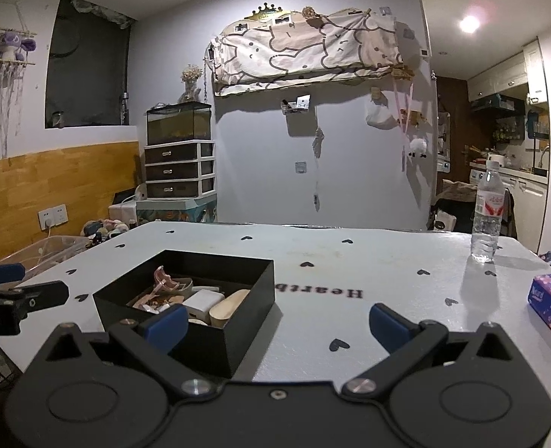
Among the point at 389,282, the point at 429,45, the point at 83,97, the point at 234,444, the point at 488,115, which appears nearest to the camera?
the point at 234,444

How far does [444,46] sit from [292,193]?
2.058 meters

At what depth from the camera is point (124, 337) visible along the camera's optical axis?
73mm

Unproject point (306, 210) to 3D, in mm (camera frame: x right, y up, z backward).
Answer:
(156, 67, -1438)

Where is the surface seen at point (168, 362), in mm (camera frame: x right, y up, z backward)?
(-28, -36, -63)

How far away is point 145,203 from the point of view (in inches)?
52.63

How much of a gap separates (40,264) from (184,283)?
502 mm

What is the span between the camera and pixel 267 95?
1332mm

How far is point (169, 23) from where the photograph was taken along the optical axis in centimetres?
135.5

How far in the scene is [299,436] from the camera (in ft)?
0.133

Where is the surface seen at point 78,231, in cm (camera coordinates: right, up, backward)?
(-100.0, -2.6, -117.6)

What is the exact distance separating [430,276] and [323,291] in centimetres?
21.9

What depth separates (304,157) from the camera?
1.376m

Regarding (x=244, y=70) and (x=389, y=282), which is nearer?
(x=389, y=282)

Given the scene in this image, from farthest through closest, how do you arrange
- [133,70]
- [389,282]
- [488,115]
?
[488,115] → [133,70] → [389,282]

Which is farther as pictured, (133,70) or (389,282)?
(133,70)

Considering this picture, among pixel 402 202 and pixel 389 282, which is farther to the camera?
pixel 402 202

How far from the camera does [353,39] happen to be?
1.119 meters

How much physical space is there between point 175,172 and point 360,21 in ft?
3.957

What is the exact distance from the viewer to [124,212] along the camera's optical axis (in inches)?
53.12

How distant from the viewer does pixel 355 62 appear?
3.750ft

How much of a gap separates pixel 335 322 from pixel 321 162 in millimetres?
1098

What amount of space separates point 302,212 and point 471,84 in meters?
2.936
